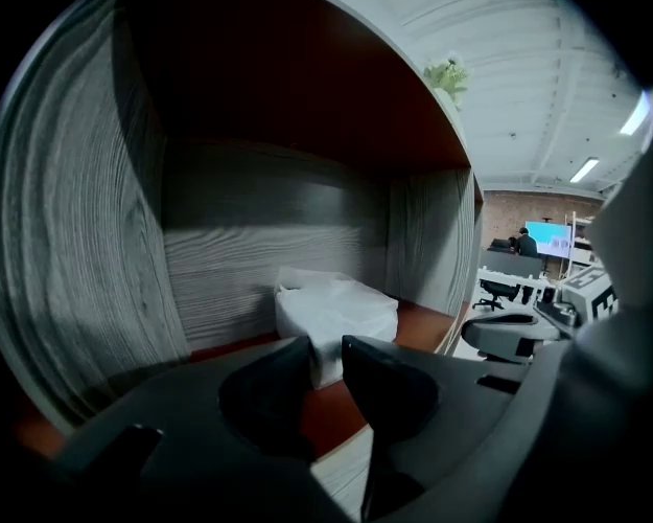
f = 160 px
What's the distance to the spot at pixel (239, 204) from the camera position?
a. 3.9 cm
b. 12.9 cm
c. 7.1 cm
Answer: b. 12.9 cm
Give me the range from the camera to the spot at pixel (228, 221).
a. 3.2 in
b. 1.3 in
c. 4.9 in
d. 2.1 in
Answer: c. 4.9 in
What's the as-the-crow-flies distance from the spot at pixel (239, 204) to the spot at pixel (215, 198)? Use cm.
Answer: 2.2 cm
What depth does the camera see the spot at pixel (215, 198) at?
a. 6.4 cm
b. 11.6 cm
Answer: b. 11.6 cm
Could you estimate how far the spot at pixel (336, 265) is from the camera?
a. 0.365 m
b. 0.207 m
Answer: b. 0.207 m
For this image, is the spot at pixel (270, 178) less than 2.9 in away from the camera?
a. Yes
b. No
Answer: b. No
